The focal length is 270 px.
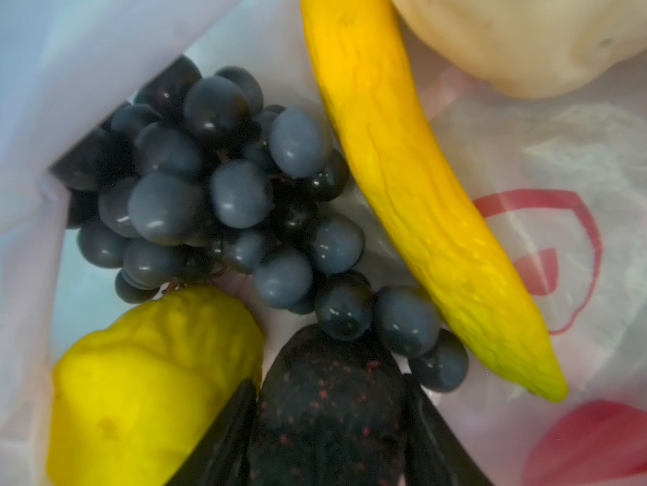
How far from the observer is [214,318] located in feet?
0.32

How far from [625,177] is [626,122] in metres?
0.01

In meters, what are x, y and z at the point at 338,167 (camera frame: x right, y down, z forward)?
(0.005, -0.022, 0.084)

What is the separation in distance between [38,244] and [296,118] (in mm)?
72

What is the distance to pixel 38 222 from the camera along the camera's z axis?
67 mm

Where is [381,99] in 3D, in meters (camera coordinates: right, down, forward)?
(0.016, -0.037, 0.073)

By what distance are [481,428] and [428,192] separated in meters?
0.09

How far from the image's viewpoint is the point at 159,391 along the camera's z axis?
0.258ft

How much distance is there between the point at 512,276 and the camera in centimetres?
7.2

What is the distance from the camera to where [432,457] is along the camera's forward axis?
0.07 m

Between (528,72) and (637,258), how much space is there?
6.6 cm

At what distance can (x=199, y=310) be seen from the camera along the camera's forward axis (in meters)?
0.10

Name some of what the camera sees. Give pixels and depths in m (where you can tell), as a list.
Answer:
- dark red-speckled fruit (332,416)
- banana (416,189): 0.072 m
- beige fruit (534,37): 0.053 m
- yellow fruit (147,387): 0.079 m

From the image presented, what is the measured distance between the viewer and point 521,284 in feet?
0.24

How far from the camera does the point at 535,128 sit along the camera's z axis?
85mm
